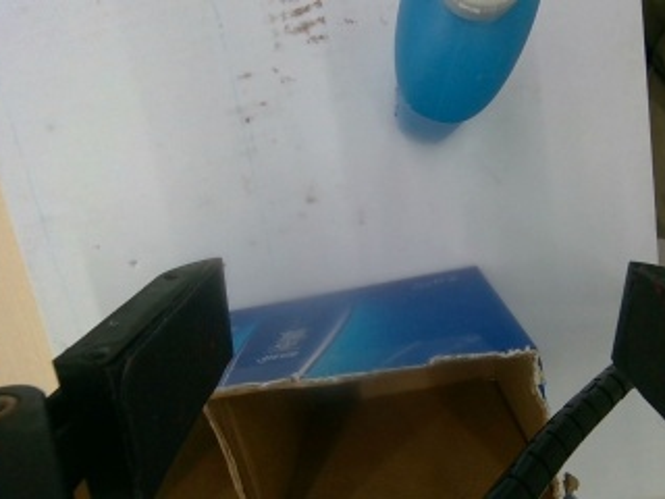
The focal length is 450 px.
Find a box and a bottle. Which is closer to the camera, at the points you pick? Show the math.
Box: at (383, 329), depth ≈ 24.9 cm
Bottle: at (462, 53), depth ≈ 16.9 cm
Compare the depths: 16.9 < 24.9
Answer: bottle
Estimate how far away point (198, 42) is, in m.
0.335
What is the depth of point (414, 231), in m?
0.354
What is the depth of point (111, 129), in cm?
34.8
